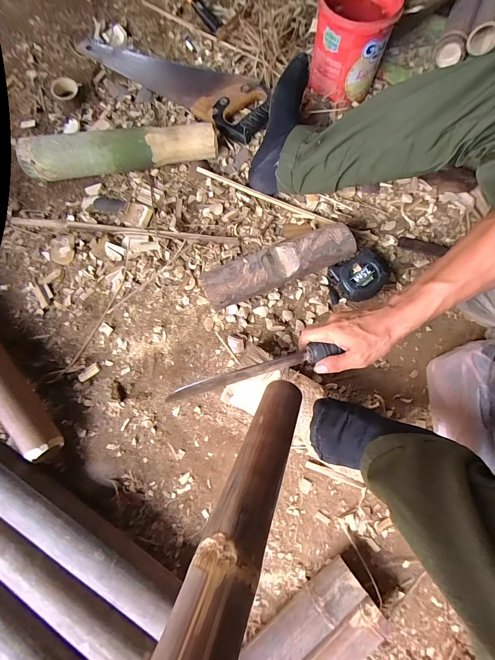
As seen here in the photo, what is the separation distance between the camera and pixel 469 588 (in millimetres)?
165

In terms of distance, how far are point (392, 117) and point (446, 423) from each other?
0.488m

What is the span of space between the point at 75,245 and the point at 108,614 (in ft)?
1.919

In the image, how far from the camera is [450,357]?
1.588 ft

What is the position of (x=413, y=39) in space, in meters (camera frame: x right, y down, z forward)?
(0.372, -0.650, 0.666)

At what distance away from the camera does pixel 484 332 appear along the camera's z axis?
553mm

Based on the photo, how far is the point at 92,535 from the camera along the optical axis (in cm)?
42.7

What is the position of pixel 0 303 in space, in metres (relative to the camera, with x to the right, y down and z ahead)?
(-0.455, -0.049, 0.548)

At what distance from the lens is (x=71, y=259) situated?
558 mm

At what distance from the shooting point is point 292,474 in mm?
506

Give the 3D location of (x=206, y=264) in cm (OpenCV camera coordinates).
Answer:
(-7.9, -12.7, 57.3)

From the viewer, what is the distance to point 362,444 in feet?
1.409

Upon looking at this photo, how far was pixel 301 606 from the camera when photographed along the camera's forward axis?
435mm

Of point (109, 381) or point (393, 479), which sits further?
point (109, 381)

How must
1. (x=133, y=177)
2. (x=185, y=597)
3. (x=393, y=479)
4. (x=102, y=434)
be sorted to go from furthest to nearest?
(x=133, y=177)
(x=102, y=434)
(x=393, y=479)
(x=185, y=597)

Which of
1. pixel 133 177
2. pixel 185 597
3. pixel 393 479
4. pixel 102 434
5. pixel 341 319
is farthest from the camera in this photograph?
pixel 133 177

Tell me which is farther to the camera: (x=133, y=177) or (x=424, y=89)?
(x=133, y=177)

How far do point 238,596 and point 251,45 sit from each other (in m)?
0.888

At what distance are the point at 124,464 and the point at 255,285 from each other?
373 mm

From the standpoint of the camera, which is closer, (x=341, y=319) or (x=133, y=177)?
(x=341, y=319)

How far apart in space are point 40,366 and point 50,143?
0.400 metres

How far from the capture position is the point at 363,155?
1.516ft

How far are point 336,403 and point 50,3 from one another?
3.533ft
